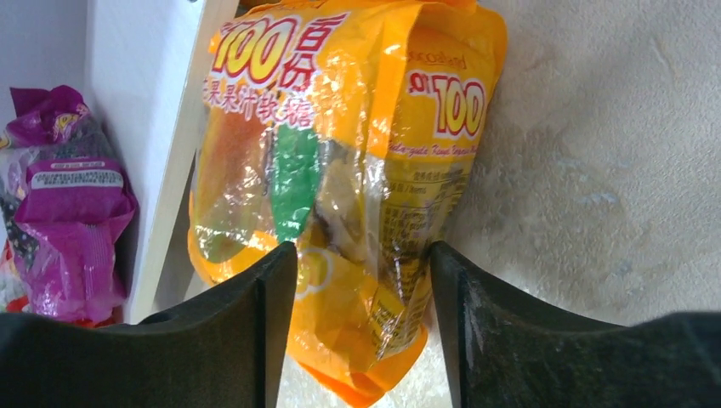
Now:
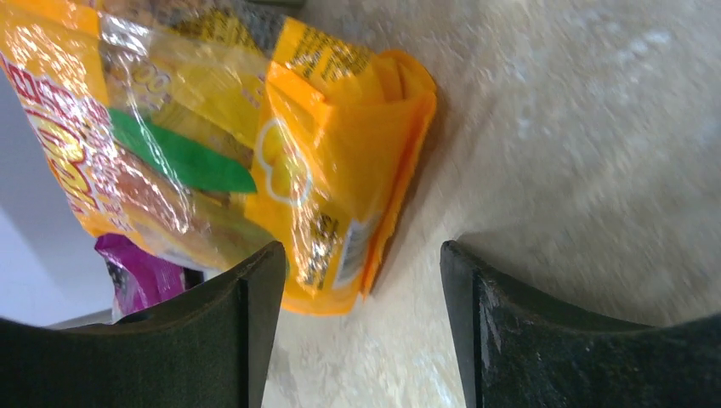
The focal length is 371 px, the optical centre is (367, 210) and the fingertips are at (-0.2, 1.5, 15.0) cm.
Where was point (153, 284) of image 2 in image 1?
[79, 263]
